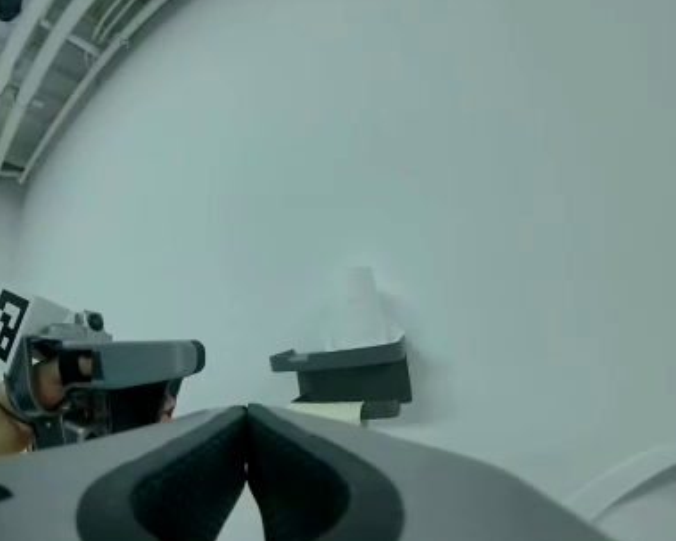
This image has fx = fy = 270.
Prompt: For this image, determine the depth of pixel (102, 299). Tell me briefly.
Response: Looks like 60.2 cm.

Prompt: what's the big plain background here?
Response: a plain pale surface, like a wall

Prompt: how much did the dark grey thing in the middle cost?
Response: can't tell from a photo

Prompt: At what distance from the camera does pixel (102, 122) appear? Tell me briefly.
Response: Somewhere near 77.7 cm.

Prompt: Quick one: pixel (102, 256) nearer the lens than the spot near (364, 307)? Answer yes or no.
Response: No

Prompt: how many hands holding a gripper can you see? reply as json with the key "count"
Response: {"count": 1}

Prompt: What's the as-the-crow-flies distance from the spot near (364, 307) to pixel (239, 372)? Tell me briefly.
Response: Straight line: 27.4 cm.

